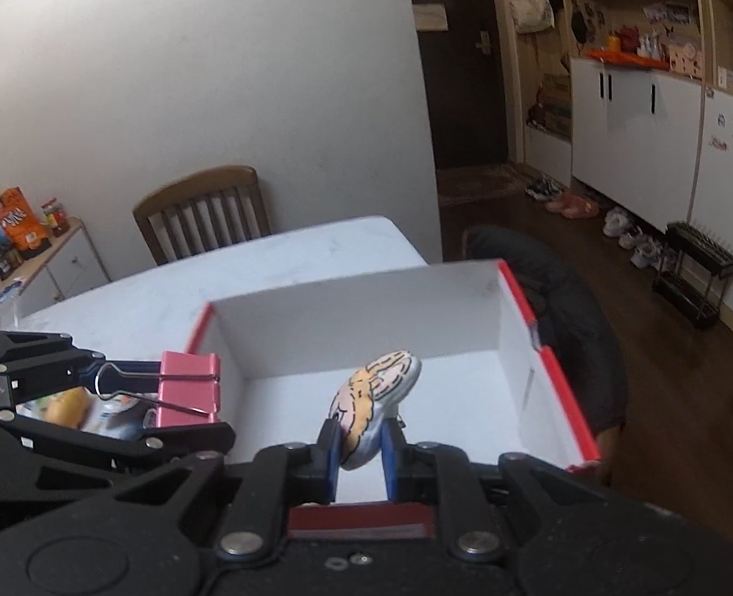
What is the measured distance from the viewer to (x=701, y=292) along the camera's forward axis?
4.390 feet

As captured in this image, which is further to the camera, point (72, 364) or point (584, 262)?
point (584, 262)

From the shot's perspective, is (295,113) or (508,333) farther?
(295,113)

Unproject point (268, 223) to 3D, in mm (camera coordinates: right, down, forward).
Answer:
(-343, -264, 1371)

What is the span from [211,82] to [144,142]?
0.977 feet

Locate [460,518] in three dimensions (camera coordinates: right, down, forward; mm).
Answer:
(16, 38, 61)

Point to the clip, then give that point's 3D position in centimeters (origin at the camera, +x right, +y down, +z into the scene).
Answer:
(189, 387), at (-9.1, 4.5, 18.8)

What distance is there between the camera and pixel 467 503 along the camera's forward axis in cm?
6.6

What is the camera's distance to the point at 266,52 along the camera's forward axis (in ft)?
3.467

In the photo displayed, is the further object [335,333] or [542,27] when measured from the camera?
[542,27]

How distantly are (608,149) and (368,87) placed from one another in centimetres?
151.9

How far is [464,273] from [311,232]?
16.37 inches

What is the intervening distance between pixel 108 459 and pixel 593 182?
2.608 metres

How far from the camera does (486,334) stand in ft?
1.269

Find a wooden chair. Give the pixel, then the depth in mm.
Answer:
[203, 213], 1297 mm

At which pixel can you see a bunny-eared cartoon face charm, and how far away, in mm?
(371, 401), 143 mm

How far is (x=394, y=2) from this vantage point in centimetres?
102.9

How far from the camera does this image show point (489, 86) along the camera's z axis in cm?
266.9

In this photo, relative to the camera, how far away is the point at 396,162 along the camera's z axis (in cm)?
133.9

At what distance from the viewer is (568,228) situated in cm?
210.7

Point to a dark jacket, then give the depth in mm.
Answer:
[561,288], 405 mm

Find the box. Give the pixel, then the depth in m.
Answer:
(361, 310), 0.374 m
